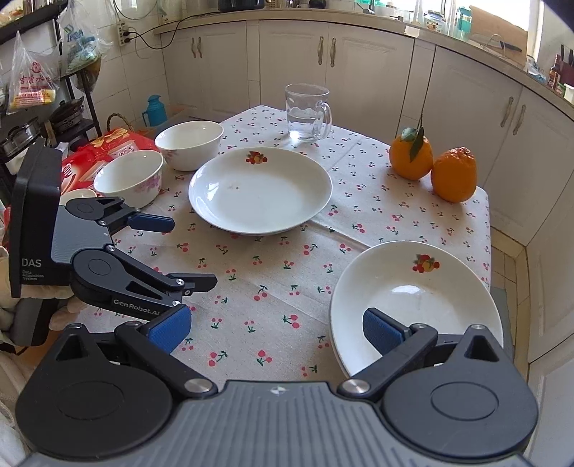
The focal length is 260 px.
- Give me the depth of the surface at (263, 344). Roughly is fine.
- 23 centimeters
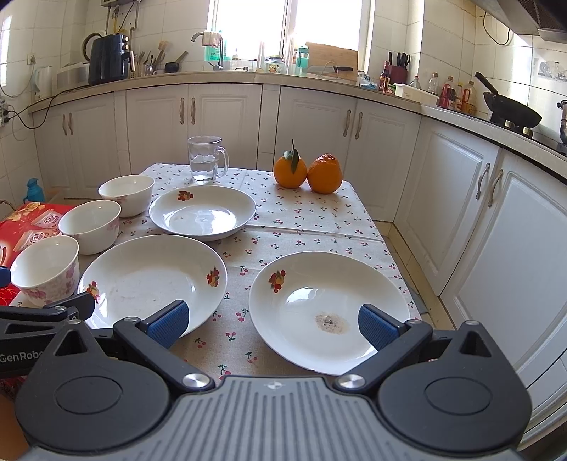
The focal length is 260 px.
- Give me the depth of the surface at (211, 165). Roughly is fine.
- 58 centimeters
